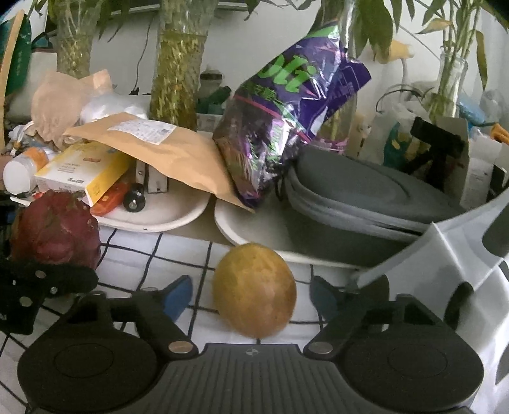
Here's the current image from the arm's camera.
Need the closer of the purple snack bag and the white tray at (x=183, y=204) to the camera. purple snack bag
